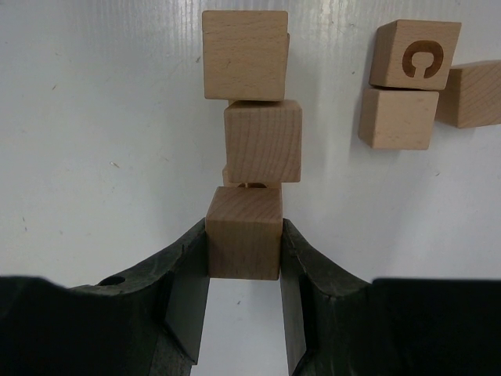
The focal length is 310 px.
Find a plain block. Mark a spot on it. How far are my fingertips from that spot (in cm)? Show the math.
Where the fingertips would meet: pixel (245, 224), depth ≈ 14.9 cm
Plain block: pixel (263, 131), depth ≈ 11.7 cm
Ahead = object depth − fingertip depth = 11.7 − 14.9 = -3.2 cm
Right of the fingertips ≈ 0.8 cm
Down from the fingertips ≈ -3.9 cm
Total distance = √(ahead² + right² + down²) = √((-3.2)² + 0.8² + (-3.9)²) = 5.1 cm
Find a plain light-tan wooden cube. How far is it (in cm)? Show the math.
Position in the image: (397, 117)
Edges: (361, 117), (433, 121)
Span in pixels = √((433 − 361)² + (121 − 117)²) = 72 px
Actual span ≈ 3.6 cm
Distance from the camera = focal length × actual span ÷ span in pixels = 310 × 3.6 ÷ 72 = 15.5 cm
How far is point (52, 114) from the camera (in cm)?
19.5
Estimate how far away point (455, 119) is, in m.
0.155
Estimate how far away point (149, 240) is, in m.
0.224
